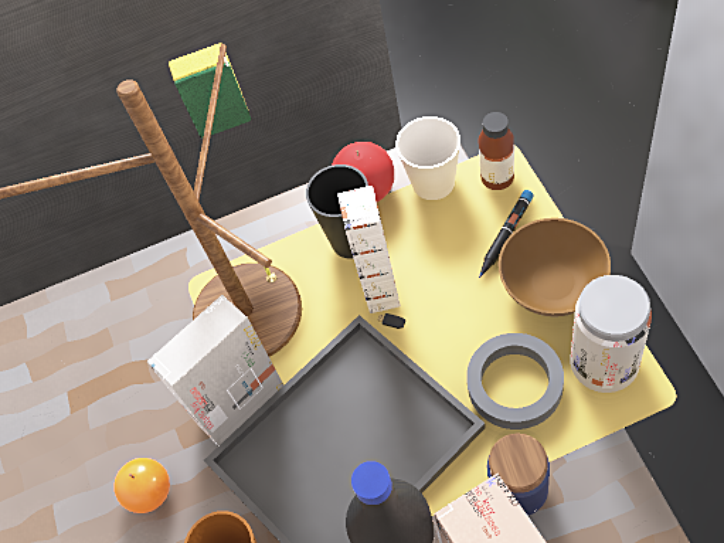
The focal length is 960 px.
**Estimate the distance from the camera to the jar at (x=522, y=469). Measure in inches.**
Maybe 37.1 inches.

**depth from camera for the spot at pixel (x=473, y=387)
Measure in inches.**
Looks like 42.1 inches.

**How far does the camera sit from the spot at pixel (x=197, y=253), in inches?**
Roughly 48.9 inches from the viewpoint.

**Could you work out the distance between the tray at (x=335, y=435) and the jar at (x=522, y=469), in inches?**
roughly 9.4 inches

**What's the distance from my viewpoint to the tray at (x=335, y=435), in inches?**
About 42.8 inches.

